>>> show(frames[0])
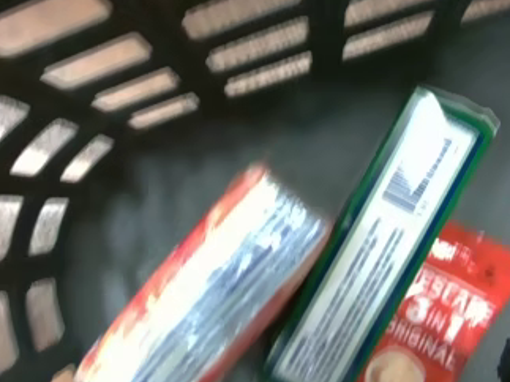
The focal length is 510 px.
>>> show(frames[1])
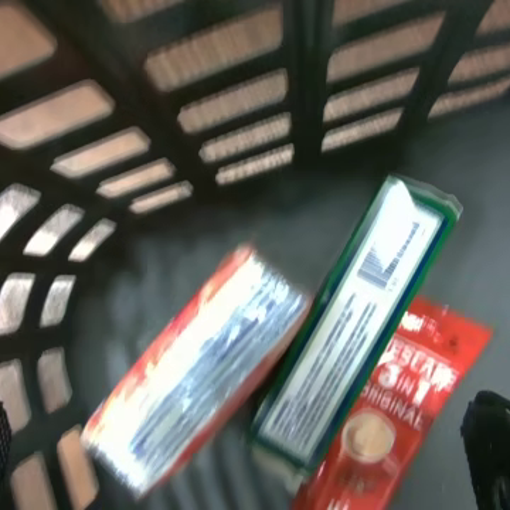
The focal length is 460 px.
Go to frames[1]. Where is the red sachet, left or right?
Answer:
right
